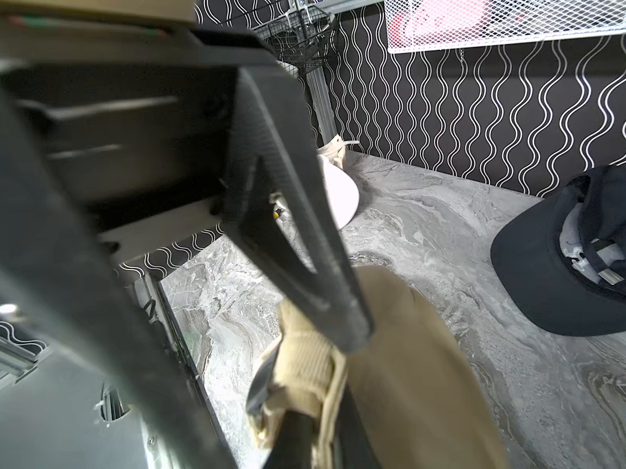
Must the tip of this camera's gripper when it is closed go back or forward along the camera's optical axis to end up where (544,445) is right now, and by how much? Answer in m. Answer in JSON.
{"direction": "forward", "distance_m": 0.199}

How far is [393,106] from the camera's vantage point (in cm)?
72.6

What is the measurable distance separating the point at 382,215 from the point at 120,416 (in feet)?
2.086

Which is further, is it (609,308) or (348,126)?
(348,126)

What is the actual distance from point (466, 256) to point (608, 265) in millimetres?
185

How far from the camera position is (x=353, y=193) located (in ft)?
2.216

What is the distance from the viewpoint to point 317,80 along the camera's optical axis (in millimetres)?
873

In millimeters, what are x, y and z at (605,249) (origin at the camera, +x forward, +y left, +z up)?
(357, -418, -19)

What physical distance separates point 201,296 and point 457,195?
25.78 inches

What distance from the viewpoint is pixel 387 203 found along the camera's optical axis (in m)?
0.673

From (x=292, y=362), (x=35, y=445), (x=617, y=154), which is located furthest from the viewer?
(x=35, y=445)

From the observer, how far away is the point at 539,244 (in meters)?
0.366

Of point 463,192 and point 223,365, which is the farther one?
point 463,192

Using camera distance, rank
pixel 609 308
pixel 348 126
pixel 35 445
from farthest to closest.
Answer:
pixel 348 126
pixel 35 445
pixel 609 308

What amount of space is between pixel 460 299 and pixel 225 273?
0.528 m

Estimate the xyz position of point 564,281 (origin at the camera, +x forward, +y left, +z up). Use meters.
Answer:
(0.355, -0.354, -0.062)

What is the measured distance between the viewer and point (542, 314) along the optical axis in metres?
0.369

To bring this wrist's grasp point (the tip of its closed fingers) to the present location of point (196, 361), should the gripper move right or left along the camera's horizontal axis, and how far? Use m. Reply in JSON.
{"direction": "left", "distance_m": 0.226}

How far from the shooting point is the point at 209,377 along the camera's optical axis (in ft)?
1.588

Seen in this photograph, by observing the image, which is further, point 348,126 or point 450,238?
point 348,126

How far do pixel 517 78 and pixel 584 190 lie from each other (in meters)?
0.263

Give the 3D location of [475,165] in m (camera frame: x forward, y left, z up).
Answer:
(0.628, -0.403, 0.159)

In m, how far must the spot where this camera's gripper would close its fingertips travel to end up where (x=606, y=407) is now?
0.422

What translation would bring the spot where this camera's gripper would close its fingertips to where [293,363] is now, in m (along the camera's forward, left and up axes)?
(-0.015, 0.010, 0.012)

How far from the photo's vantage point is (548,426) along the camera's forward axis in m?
0.303

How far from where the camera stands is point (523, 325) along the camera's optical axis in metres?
0.383

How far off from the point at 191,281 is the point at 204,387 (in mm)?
286
